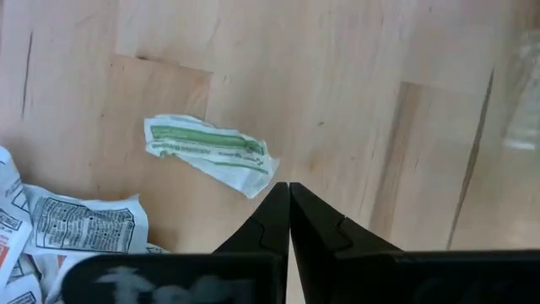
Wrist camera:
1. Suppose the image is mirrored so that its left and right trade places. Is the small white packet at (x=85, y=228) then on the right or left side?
right
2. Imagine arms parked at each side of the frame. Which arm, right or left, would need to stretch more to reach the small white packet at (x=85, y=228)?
right
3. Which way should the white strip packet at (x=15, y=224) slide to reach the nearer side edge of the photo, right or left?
left
